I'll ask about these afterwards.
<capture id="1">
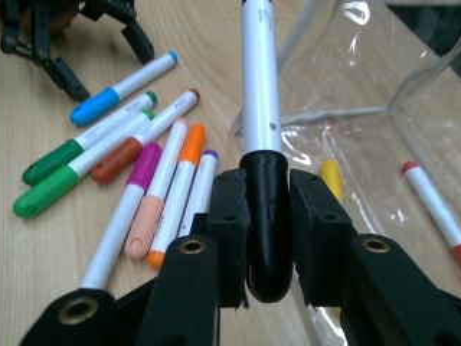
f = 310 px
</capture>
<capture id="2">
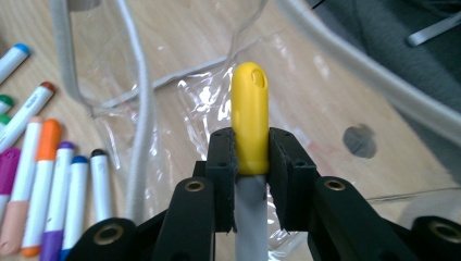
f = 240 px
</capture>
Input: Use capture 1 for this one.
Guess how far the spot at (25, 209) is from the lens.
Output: 22.3 centimetres
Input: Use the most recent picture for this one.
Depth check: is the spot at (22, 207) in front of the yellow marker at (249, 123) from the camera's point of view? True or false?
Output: false
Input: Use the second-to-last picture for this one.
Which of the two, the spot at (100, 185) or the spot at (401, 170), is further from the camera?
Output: the spot at (401, 170)
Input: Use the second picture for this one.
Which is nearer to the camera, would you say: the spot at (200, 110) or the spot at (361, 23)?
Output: the spot at (200, 110)
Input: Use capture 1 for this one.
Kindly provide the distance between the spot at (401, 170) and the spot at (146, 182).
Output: 25.1 centimetres
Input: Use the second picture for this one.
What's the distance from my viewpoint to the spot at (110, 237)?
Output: 5.7 centimetres
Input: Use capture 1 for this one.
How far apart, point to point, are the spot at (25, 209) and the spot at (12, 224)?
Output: 1.8 centimetres
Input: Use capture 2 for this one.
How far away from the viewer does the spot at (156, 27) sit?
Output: 32.9 centimetres
